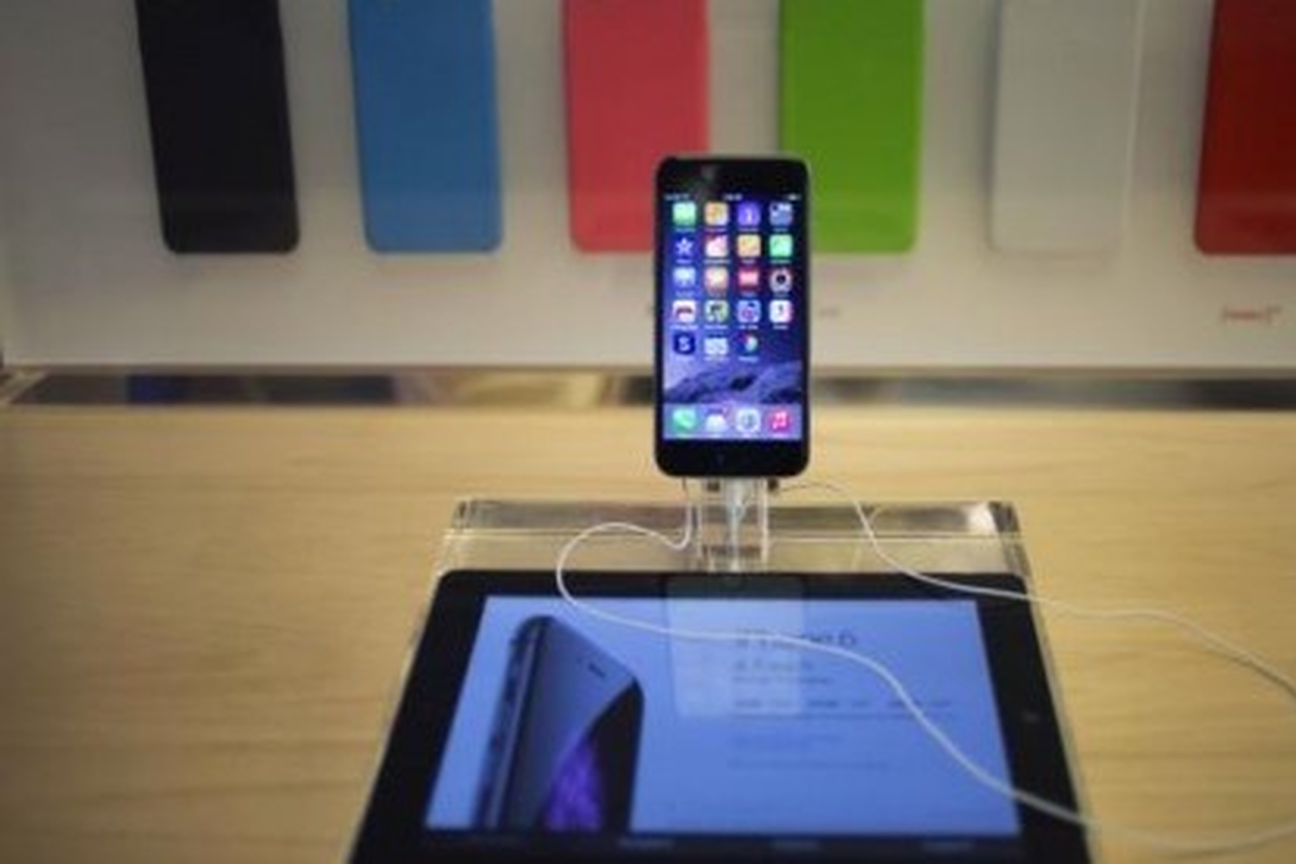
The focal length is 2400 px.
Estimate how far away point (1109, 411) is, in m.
1.173
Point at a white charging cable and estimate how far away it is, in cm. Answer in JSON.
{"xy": [943, 740], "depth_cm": 89.2}
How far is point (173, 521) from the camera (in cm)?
106.6
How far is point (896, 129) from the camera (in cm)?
112.7
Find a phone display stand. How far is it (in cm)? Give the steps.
Pixel: (740, 533)
Endpoints: (446, 533), (1015, 540)
Size in the image = sqrt((1015 - 446)**2 + (540 - 533)**2) = 569 px
Physical size ~ 24.3 cm
Depth = focal length * physical size / size in the image = 2400 * 24.3 / 569 = 102.5 cm
